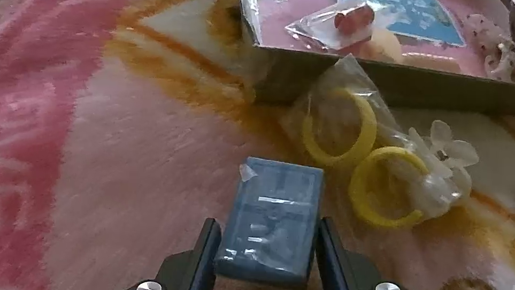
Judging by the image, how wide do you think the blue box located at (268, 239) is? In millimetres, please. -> 28 millimetres
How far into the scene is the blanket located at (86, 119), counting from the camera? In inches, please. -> 6.3 inches
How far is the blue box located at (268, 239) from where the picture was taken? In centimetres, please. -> 10.0 centimetres
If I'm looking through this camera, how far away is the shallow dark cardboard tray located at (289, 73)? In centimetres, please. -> 16.0 centimetres
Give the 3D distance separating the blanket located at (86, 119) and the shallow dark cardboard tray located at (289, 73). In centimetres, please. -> 11.1 centimetres
